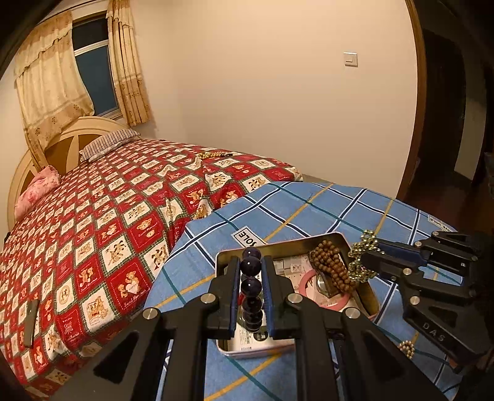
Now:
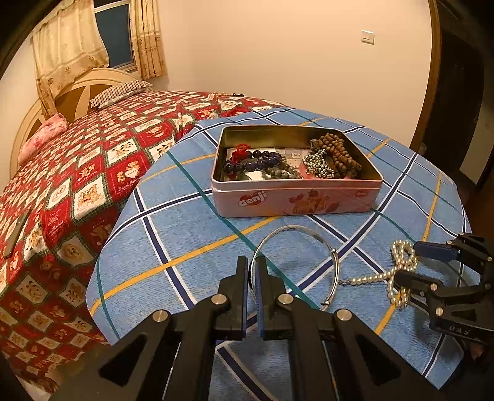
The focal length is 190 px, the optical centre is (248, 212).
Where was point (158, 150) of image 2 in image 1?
[153, 258]
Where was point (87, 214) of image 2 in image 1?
[101, 328]
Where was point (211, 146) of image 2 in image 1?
[206, 264]
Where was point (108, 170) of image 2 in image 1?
[108, 279]
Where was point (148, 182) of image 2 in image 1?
hidden
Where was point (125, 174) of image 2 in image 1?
[126, 289]
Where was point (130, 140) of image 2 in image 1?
[122, 239]
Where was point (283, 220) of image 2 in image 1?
[284, 357]
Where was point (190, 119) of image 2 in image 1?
[180, 210]
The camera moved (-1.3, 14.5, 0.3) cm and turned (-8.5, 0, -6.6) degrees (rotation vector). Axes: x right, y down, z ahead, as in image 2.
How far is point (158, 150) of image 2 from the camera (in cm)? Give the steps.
Same point in image 1: (153, 258)
Lens distortion: too large to triangulate
Estimated depth ≈ 34.3 cm
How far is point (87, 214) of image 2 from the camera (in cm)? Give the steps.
Same point in image 1: (101, 328)
Lens distortion: too large to triangulate
Estimated depth ≈ 24.6 cm
